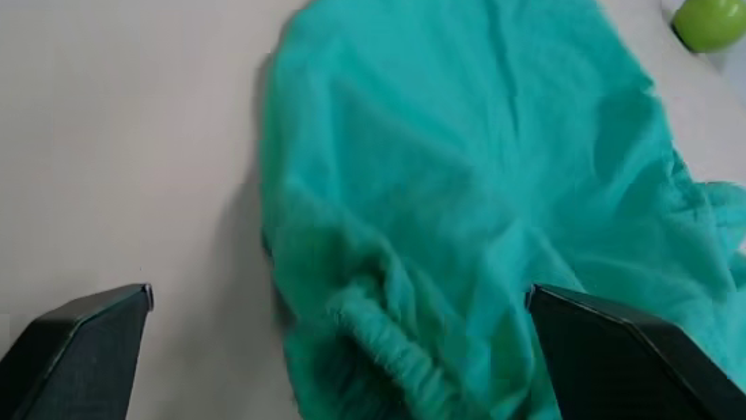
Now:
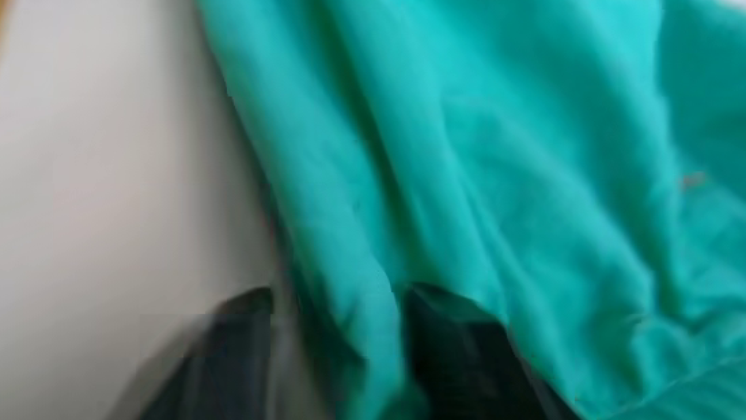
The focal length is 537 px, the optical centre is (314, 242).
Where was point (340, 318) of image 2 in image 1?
moved
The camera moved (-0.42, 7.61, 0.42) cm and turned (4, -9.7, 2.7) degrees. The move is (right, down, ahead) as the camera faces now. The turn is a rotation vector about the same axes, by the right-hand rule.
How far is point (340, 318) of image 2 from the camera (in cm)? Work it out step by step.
In image 1: it moved, so can't triangulate
Depth ≈ 8.8 cm
